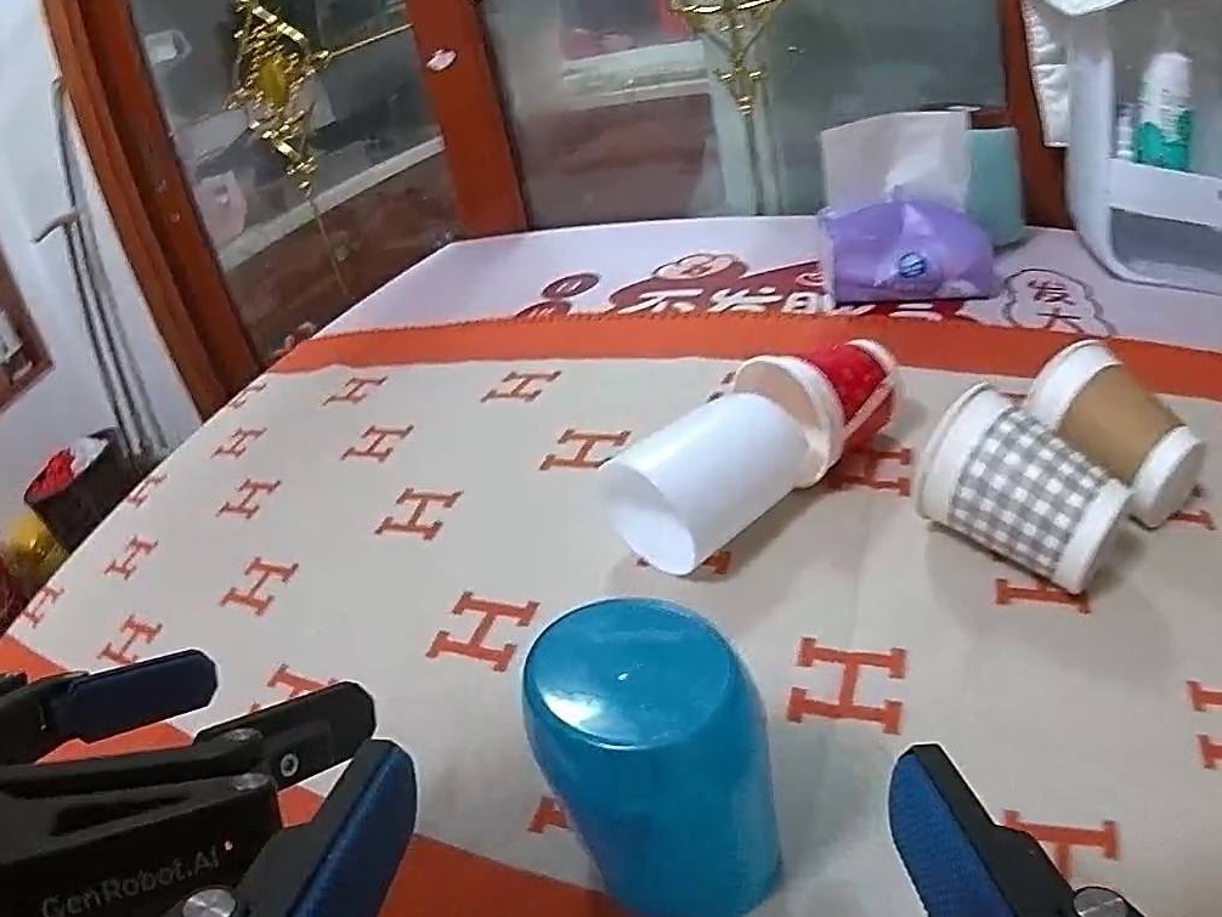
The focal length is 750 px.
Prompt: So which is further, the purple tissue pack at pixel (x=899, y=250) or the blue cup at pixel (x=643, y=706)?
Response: purple tissue pack

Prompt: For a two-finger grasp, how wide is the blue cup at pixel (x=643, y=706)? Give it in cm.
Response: 5.9

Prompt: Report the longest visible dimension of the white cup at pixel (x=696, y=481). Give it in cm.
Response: 10.4

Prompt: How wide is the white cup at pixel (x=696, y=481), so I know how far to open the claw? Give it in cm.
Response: 6.2

